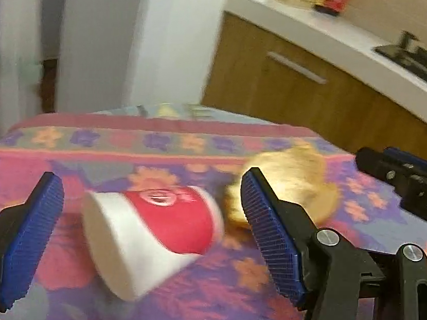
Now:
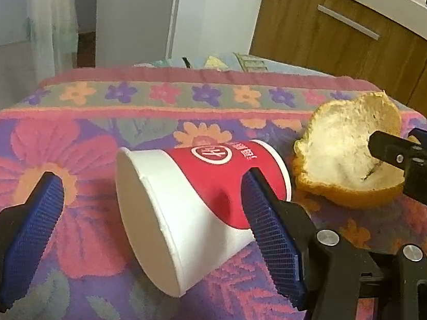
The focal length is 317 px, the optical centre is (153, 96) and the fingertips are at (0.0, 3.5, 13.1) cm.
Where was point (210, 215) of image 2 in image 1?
[158, 245]
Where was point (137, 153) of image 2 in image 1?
[98, 194]
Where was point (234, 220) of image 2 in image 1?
[174, 247]
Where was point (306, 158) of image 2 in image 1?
[236, 198]
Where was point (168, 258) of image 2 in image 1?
[126, 274]
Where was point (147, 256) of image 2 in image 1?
[109, 272]
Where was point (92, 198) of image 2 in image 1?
[63, 227]
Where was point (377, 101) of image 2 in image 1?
[303, 152]
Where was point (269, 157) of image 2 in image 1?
[204, 201]
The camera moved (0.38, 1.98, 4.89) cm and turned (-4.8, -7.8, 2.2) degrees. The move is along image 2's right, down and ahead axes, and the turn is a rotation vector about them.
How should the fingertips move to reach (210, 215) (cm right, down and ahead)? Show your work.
Same point in image 1: (158, 245)
Lens distortion: too large to triangulate
Depth by eye ≈ 12.7 cm
Right of the camera ≈ 2.5 cm
Down from the camera ≈ 5.1 cm
Offset = (right, down, depth) - fingertips = (2.5, 5.1, 12.7) - (0.0, 3.5, 13.1) = (2.5, 1.6, -0.4) cm
Between the fingers? maybe
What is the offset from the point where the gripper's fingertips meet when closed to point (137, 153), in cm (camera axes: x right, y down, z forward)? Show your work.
Same point in image 1: (98, 194)
Lens distortion: too large to triangulate
Depth by eye ≈ 14.4 cm
Right of the camera = (x - centre x) * depth / focal length = (137 - 153) * 14.4 / 317 = -0.7 cm
Down from the camera = (y - centre y) * depth / focal length = (153 - 96) * 14.4 / 317 = 2.6 cm
Offset = (right, down, depth) - fingertips = (-0.7, 2.6, 14.4) - (0.0, 3.5, 13.1) = (-0.7, -0.9, 1.3) cm
Between the fingers? no
